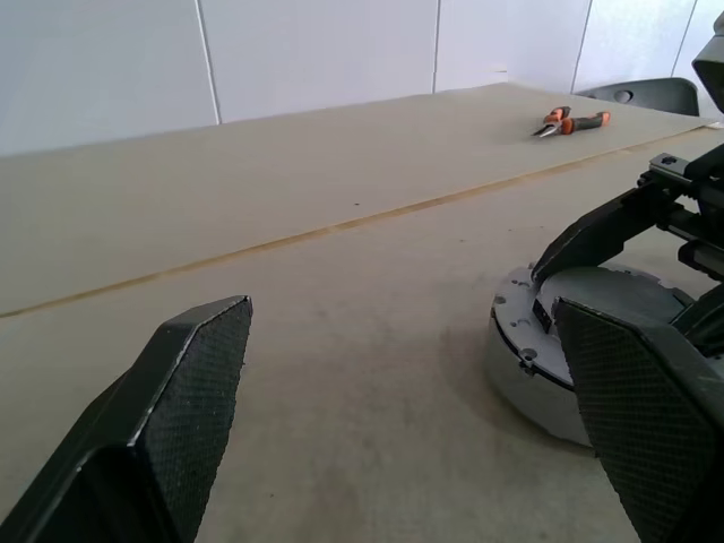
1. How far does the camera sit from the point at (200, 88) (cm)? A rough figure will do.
Approx. 62 cm.
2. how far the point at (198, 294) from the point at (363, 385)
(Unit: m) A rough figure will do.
Approx. 0.13 m.
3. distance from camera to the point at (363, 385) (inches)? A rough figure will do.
Approx. 8 in.
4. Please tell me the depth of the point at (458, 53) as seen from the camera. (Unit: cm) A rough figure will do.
Approx. 80 cm.
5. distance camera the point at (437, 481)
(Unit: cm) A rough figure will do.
Approx. 16 cm.
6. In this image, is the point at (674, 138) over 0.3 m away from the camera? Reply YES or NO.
YES.
